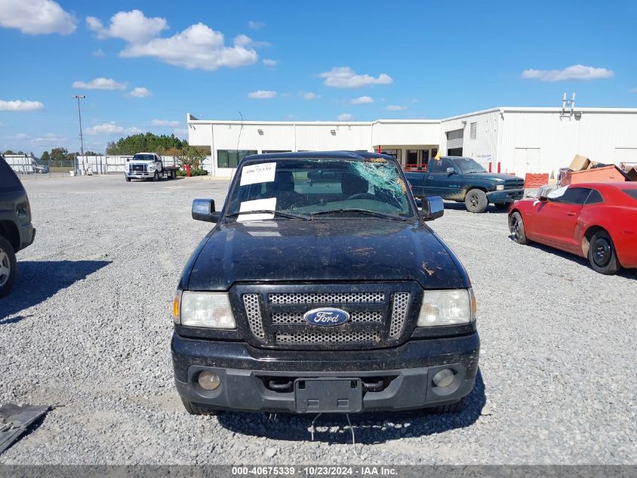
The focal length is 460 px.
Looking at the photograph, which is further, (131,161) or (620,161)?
(131,161)

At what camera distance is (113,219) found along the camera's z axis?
13269mm

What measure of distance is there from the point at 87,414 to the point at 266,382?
1489 mm

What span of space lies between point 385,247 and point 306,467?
136 centimetres

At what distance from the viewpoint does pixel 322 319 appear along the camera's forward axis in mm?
2492

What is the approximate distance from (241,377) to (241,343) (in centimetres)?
18

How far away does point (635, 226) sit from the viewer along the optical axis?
6.53 m

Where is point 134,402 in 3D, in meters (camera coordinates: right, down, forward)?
(-1.32, 1.17, 3.32)

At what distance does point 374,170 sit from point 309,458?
254 centimetres

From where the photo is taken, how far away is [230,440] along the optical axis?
2849 mm

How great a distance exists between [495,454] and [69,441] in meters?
2.57

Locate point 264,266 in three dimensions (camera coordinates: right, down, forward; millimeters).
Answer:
(-306, 158, 2635)

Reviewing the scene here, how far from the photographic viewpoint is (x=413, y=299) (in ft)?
8.39

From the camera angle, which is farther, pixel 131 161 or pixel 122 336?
pixel 131 161

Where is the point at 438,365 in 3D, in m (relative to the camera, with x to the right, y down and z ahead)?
(0.65, 0.69, 2.53)

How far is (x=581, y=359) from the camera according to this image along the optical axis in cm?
404

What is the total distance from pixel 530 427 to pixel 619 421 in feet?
2.01

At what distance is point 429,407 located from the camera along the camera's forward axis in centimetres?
277

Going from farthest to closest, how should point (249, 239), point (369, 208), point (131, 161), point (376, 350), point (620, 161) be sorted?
point (131, 161) > point (620, 161) > point (369, 208) > point (249, 239) > point (376, 350)

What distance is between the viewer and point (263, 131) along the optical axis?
4234cm

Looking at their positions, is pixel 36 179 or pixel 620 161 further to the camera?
pixel 36 179

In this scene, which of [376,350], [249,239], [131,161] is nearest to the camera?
[376,350]

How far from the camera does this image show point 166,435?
2898mm
